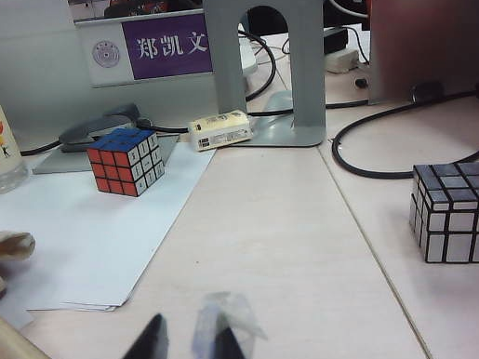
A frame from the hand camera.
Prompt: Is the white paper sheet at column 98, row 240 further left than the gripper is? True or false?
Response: true

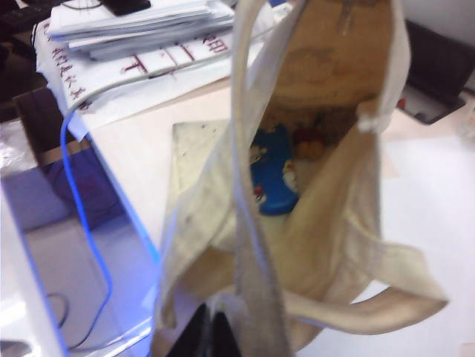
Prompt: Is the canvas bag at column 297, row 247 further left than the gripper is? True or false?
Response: false

